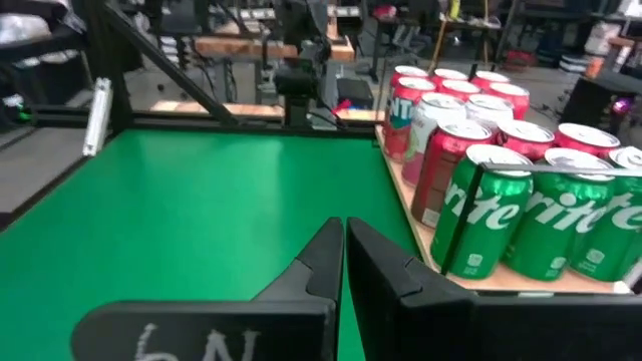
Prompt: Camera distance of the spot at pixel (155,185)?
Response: 0.511 m from the camera.

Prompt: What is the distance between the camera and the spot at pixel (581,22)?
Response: 4.309 m from the camera.

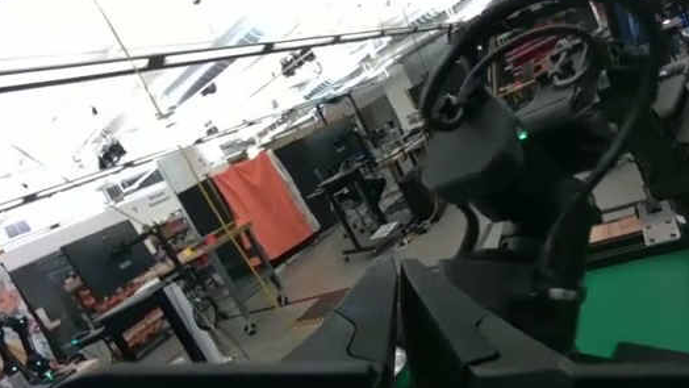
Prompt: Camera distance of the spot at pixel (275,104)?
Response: 5.773 m from the camera.

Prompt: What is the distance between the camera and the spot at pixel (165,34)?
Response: 4.060 m from the camera.

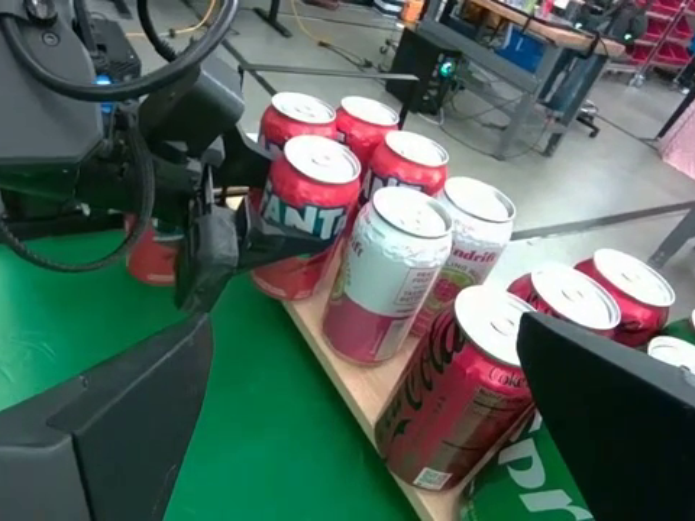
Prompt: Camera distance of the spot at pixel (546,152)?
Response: 3.414 m from the camera.

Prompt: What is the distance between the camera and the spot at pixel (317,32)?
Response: 4.063 m from the camera.

